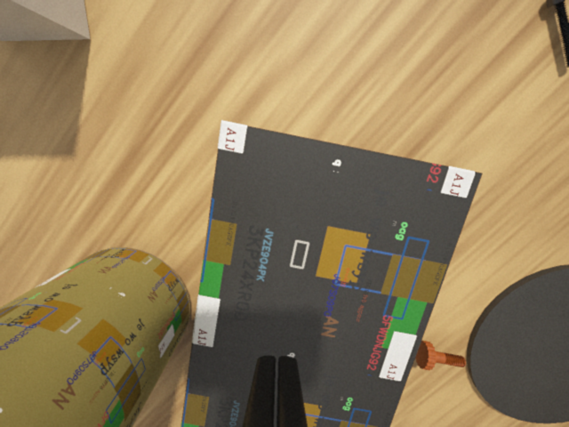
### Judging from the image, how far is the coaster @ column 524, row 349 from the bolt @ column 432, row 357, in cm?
Straight line: 5.5 centimetres.

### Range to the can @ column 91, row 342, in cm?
Depth: 9.4 centimetres.

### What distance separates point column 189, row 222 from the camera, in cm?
Looks like 15.0 centimetres.

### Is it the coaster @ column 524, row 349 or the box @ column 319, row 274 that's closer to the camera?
The box, I think.

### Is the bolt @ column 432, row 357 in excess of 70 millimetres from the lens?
yes

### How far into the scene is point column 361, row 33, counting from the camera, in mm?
Its depth is about 127 millimetres.

